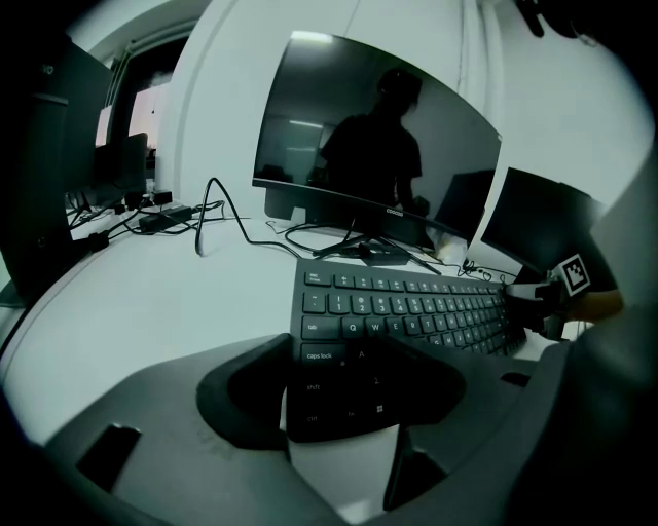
Judging by depth only, is the point at (220, 315) nearer to the viewer than the point at (354, 233)? Return a boolean.
true

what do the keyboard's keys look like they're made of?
plastic

Is it the monitor at (369, 143) or the point at (329, 342) that's farther from the camera?
the monitor at (369, 143)

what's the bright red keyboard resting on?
the keyboard is black, not red, and it's resting on the white desk and held by the gripper

how far is the point at (289, 224) from the monitor at (369, 143) in real life
about 10.9 in

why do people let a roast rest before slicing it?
resting lets the juices settle back into the meat so fewer run out when you cut it.

Depth of the point at (289, 224) from the viewer?
about 16.1 in

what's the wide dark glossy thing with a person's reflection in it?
a computer monitor

